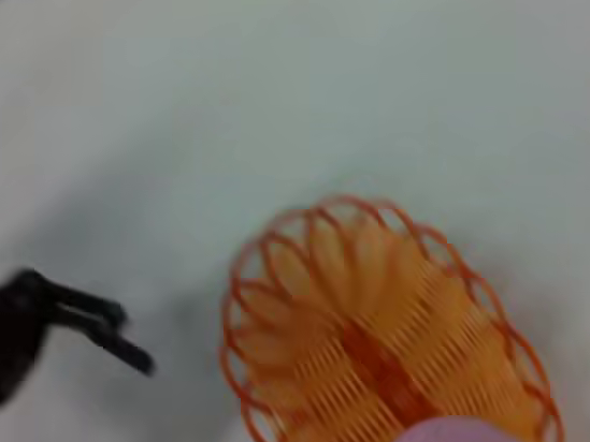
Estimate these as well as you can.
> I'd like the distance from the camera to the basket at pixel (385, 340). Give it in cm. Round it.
32 cm
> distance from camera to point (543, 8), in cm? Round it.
38 cm
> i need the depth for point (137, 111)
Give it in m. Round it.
0.48 m
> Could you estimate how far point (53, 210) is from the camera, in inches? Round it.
18 in
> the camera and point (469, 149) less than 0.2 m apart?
nope
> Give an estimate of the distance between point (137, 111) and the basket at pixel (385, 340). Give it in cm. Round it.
27 cm
